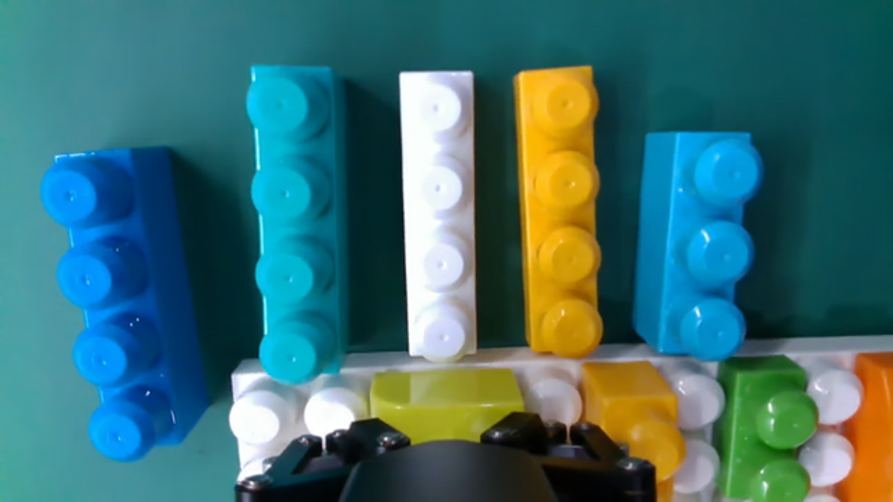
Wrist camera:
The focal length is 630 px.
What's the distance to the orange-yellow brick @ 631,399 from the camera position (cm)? 25.4
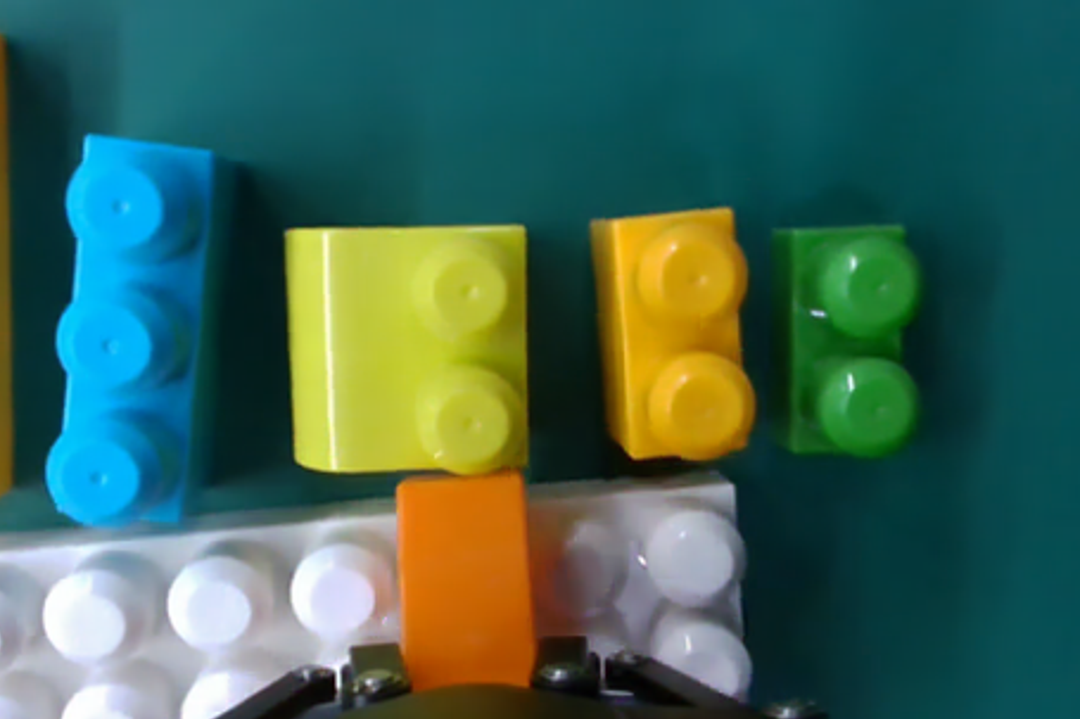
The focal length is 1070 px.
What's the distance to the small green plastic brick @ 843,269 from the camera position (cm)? 28.2
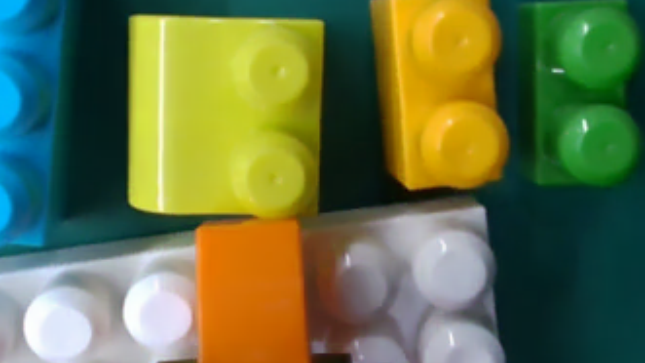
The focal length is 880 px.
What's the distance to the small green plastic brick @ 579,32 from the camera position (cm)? 28.6
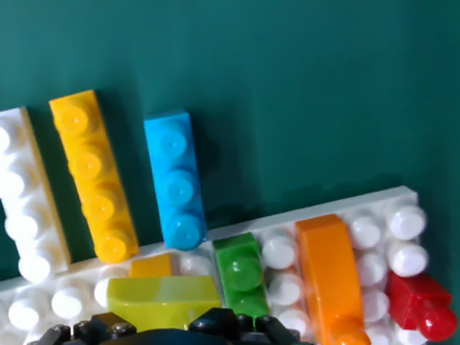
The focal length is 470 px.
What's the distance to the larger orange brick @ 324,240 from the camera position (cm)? 33.7
